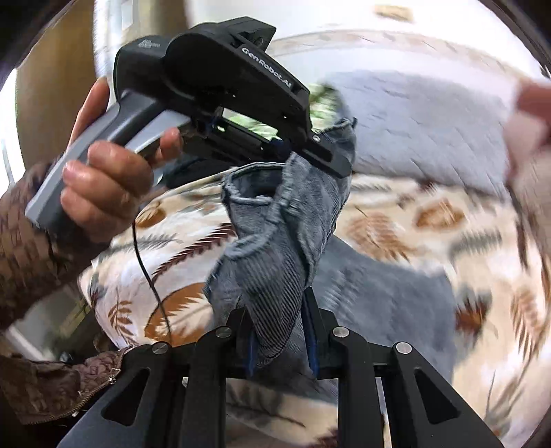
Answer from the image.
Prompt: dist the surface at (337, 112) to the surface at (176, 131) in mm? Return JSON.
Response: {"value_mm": 641}

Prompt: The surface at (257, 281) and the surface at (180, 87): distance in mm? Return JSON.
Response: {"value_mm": 103}

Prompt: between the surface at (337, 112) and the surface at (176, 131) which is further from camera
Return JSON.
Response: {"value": "surface at (337, 112)"}

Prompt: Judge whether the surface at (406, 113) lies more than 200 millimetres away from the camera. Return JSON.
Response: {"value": true}

